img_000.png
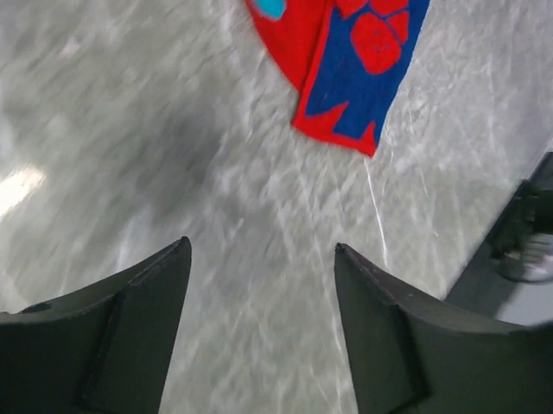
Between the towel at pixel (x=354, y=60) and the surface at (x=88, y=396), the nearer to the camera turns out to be the surface at (x=88, y=396).
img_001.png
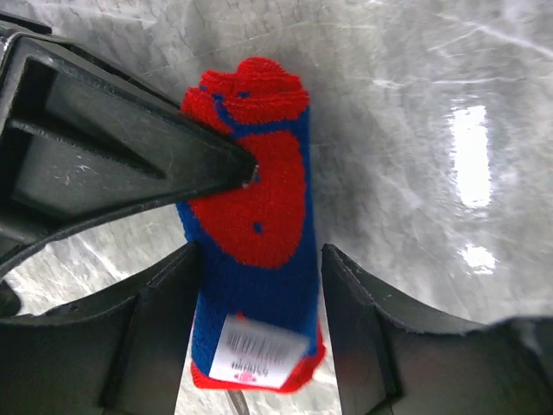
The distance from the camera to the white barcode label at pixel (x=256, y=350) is 5.6 inches.
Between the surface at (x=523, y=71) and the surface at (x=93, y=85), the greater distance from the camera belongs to the surface at (x=523, y=71).
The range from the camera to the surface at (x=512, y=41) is 5.0 inches.
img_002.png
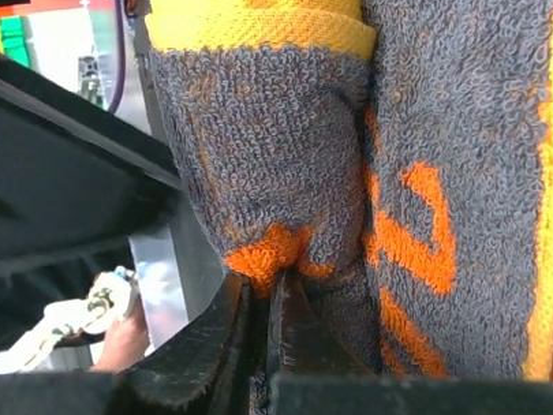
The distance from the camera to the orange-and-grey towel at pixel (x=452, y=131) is 3.8 inches.
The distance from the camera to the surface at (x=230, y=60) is 4.4 inches.
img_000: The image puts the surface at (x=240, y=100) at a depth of 10.1 inches.
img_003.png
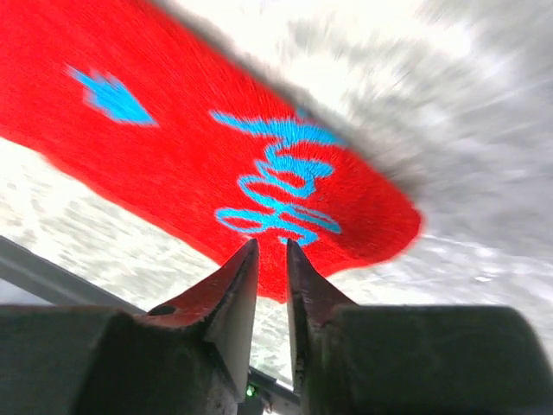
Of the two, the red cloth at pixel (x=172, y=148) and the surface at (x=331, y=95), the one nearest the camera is the surface at (x=331, y=95).
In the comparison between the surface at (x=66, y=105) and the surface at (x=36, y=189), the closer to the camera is the surface at (x=66, y=105).
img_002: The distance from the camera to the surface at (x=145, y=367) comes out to 3.1 inches.
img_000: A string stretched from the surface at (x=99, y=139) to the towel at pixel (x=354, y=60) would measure 8.5 inches.
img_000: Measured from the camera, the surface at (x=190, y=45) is 9.2 inches away.
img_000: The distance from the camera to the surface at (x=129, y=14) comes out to 8.4 inches.
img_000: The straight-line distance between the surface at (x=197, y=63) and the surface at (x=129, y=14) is 2.0 inches.
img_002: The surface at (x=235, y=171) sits 4.8 inches from the camera.
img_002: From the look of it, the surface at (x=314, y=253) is 5.2 inches from the camera.
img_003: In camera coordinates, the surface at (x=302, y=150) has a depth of 5.6 inches.
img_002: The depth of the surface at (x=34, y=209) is 4.5 inches.
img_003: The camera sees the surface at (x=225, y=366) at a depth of 2.8 inches.
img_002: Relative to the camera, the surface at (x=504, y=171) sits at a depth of 3.4 inches.
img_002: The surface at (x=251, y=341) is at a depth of 3.6 inches.
